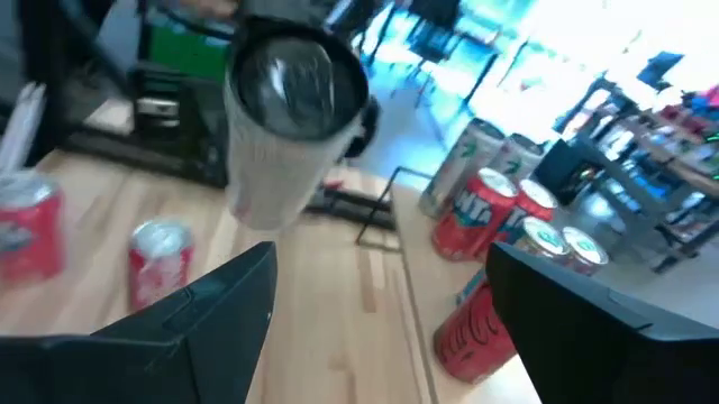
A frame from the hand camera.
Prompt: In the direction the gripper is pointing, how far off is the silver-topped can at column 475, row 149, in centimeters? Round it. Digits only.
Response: 39

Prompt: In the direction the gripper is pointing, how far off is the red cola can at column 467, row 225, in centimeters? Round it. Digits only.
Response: 33

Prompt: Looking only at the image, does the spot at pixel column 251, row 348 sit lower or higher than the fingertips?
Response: Lower.

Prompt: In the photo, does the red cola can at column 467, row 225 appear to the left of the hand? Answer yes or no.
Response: No.

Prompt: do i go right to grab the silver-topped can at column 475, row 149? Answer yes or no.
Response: Yes.

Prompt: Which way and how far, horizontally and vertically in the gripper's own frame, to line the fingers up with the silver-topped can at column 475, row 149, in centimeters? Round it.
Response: 15 right; 6 down

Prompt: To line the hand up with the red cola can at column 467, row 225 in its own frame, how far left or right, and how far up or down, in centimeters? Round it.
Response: 13 right; 14 down

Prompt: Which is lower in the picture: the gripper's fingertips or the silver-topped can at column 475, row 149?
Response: The gripper's fingertips.

